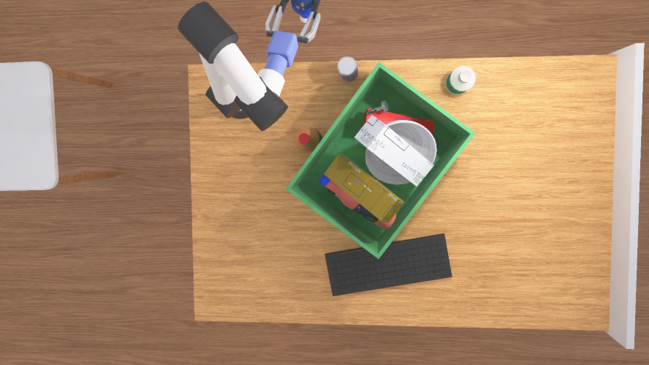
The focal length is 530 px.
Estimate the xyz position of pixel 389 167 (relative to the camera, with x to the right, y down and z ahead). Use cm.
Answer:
(17.7, -4.0, 144.4)

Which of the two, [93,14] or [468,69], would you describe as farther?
[93,14]

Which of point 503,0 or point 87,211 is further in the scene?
point 87,211

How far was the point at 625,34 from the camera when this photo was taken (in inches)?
80.40

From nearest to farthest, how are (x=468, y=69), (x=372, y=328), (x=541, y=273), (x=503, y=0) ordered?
1. (x=468, y=69)
2. (x=541, y=273)
3. (x=503, y=0)
4. (x=372, y=328)

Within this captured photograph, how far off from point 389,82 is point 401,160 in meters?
0.28

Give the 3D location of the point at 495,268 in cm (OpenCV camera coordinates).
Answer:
(50.2, 25.0, 154.9)

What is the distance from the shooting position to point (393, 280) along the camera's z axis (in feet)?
5.13

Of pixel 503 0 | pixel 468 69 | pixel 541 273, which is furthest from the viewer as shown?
pixel 503 0

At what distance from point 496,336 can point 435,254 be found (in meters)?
0.84

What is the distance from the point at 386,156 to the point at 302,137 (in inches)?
9.92

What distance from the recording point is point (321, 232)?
159.2cm

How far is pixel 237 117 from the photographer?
1558 millimetres

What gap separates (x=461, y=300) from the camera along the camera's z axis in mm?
1565

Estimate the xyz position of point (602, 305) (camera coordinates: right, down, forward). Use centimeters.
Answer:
(80.2, 35.4, 152.7)

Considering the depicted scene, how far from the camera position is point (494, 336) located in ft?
7.12

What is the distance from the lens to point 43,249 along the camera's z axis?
233.7cm

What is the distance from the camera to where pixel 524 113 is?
59.48 inches

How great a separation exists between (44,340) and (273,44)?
6.408ft

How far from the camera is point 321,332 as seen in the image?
224.1 cm

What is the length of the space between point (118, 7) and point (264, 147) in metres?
1.13

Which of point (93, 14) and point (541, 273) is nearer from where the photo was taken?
point (541, 273)

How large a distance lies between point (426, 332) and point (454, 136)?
3.308ft
